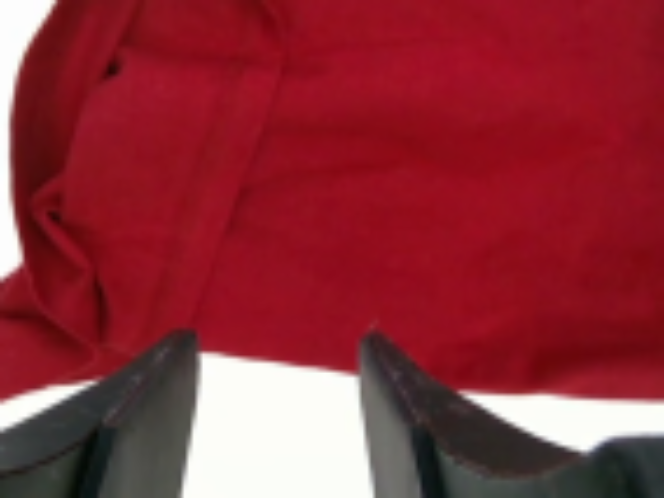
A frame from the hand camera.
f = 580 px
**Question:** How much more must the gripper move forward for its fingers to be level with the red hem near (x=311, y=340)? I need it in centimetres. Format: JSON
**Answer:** {"result_cm": 7.8}

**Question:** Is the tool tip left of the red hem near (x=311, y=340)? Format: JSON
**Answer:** {"result": true}

